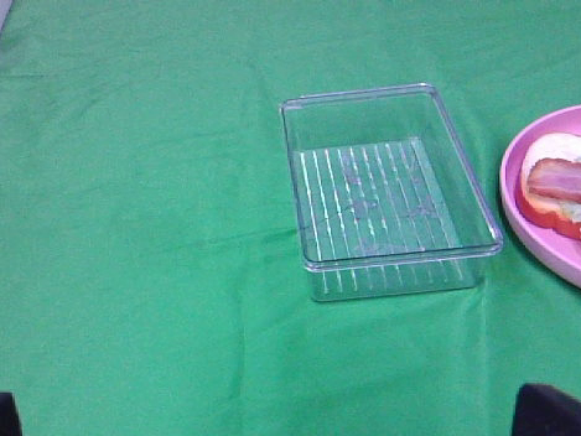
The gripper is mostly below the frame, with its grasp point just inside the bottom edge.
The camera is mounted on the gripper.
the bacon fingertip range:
16.3 inches.
